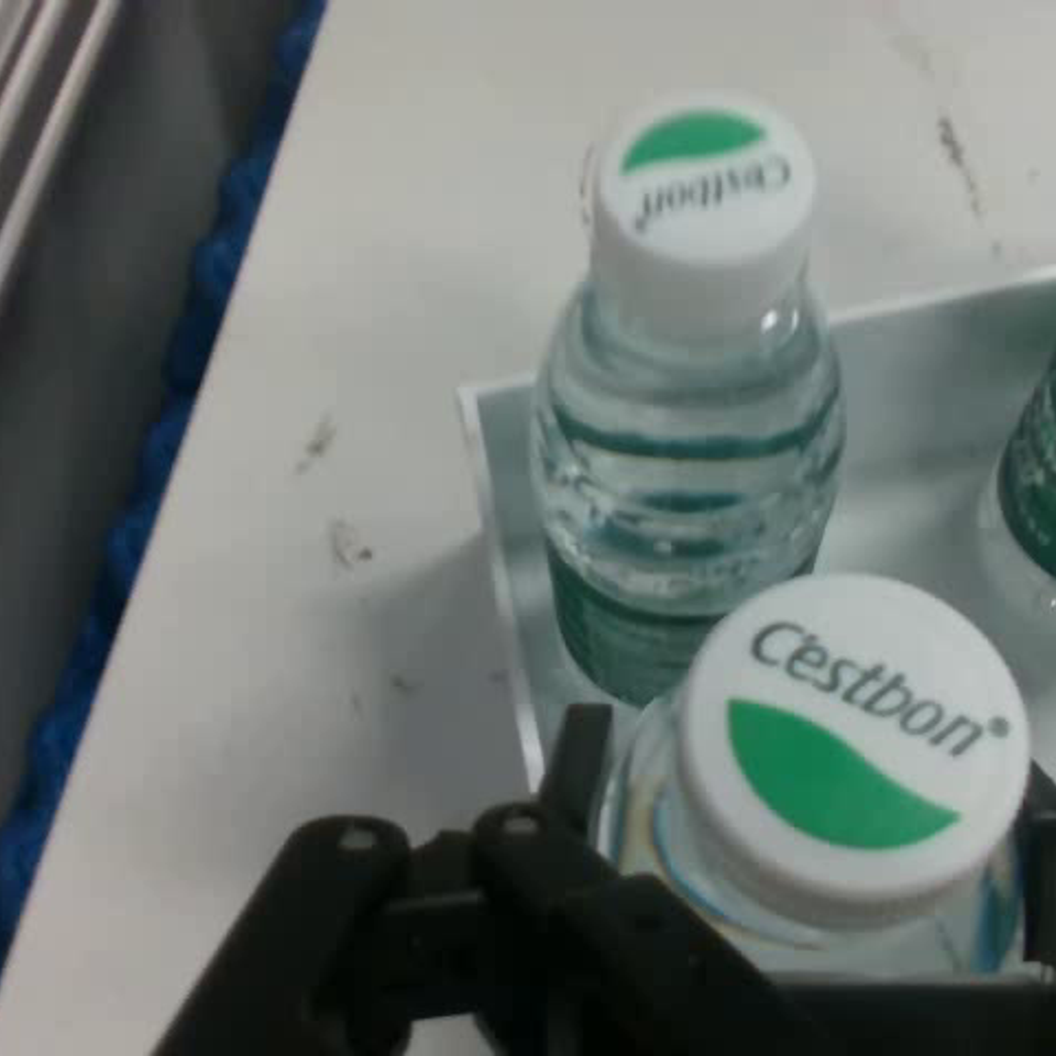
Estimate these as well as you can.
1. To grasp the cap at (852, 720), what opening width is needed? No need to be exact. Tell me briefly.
Probably around 3 cm.
